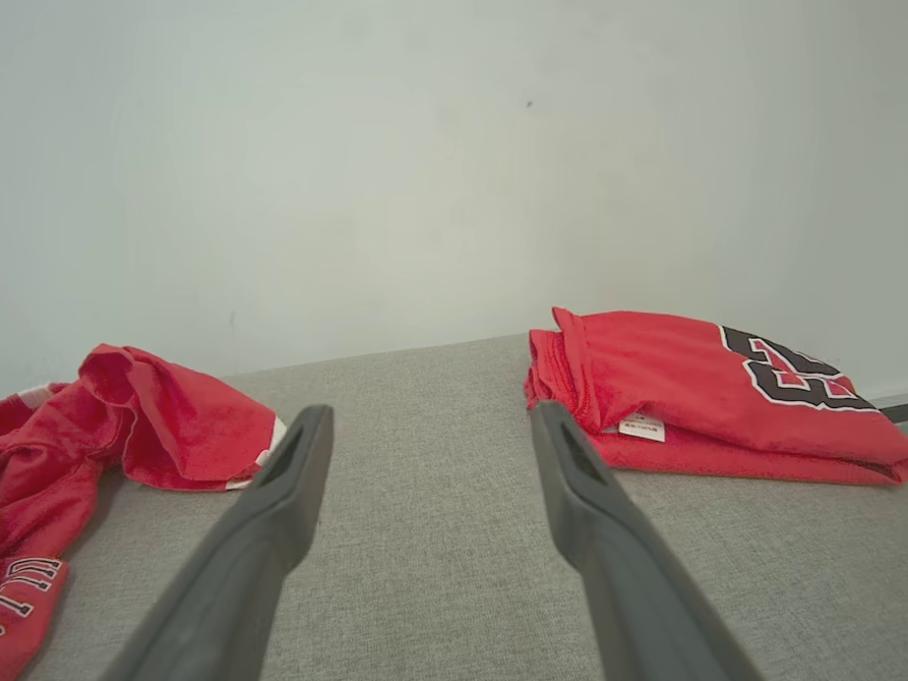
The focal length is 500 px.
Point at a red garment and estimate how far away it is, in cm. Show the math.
Pixel: (768, 418)
Opposite edges: (527, 382), (876, 409)
Apparent size = sqrt((876 - 527)^2 + (409 - 382)^2) = 350 px
Actual size: about 20.4 cm
Distance = focal length * actual size / apparent size = 500 * 20.4 / 350 = 29.1 cm
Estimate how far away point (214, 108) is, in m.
0.502
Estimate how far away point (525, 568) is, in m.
0.226
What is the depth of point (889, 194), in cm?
61.5
